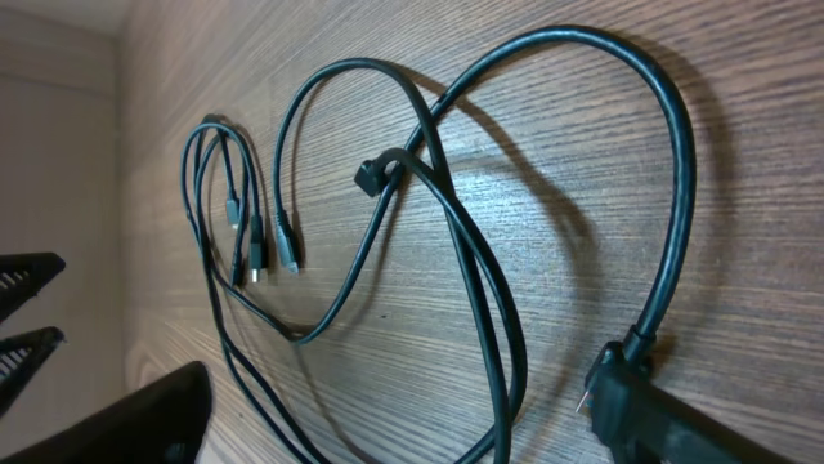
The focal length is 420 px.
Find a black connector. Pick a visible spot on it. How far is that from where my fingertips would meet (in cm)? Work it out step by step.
Where the fingertips would meet: pixel (406, 384), depth: about 9.5 cm
Black connector: pixel (285, 236), depth: about 29.4 cm
Ahead = object depth - fingertip depth = 29.4 - 9.5 = 19.9 cm
Right of the fingertips: about -8.6 cm
Down from the fingertips: about -3.1 cm
Distance = sqrt(ahead^2 + right^2 + down^2) = sqrt(19.9^2 + (-8.6)^2 + (-3.1)^2) = 21.9 cm
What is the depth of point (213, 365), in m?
0.428
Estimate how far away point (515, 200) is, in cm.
17.0
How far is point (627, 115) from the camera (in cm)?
13.8
